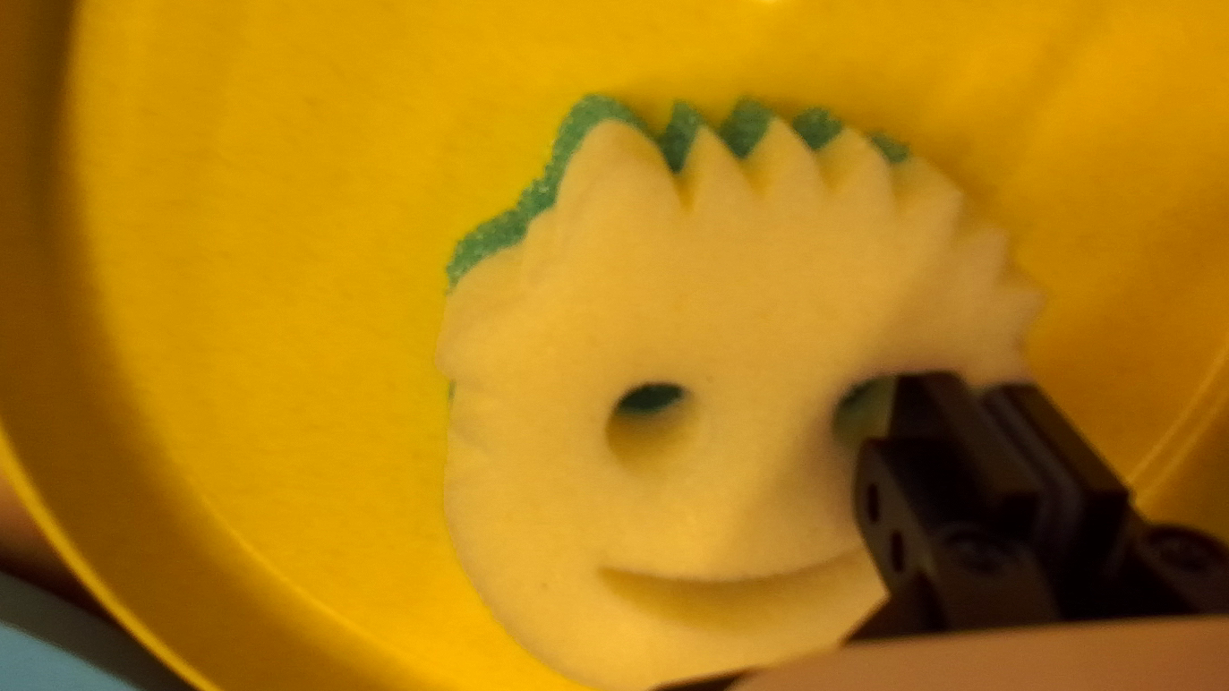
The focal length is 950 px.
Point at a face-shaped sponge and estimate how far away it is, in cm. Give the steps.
Location: (686, 304)
Edge pixels: (525, 646), (857, 134)
Span in the image = √((857 − 525)² + (646 − 134)²) = 610 px
Physical span ≈ 9.7 cm
Distance = focal length × physical span / span in the image = 950 × 9.7 / 610 = 15.1 cm
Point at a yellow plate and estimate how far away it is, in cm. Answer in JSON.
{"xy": [220, 143], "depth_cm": 14.9}
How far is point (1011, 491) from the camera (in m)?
0.117
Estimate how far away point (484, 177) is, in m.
0.158
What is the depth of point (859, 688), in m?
0.075
